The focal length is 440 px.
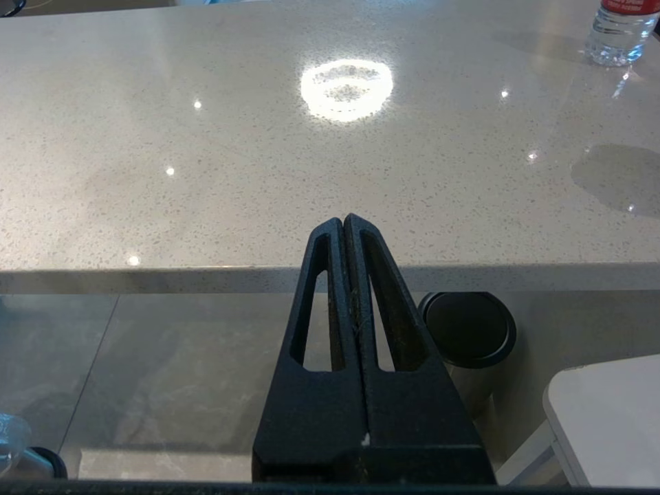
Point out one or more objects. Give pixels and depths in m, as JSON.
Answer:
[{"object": "black-lidded steel bin", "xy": [469, 330], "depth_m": 0.909}]

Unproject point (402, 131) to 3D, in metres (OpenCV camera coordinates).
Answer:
(0.077, -0.125, 0.479)

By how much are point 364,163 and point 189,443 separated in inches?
36.04

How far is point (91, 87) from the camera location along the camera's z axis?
0.580 metres

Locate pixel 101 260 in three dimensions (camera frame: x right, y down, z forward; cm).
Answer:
(-20.0, 1.2, 37.4)

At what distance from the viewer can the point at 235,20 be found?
70.0cm

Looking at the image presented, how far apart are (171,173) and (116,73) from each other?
10.45 inches

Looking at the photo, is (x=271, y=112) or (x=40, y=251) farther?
(x=271, y=112)

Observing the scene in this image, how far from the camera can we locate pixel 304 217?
40.0 cm

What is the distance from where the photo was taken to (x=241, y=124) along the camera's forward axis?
50.5 centimetres

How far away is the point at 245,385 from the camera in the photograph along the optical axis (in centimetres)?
115.2

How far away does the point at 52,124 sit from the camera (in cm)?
52.5

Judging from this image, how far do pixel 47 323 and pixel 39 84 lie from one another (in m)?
0.953

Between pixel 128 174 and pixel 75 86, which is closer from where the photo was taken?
pixel 128 174

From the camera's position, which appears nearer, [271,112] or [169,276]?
[169,276]

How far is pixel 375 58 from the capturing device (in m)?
0.590

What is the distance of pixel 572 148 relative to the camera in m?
0.450

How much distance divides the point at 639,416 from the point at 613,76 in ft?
1.277
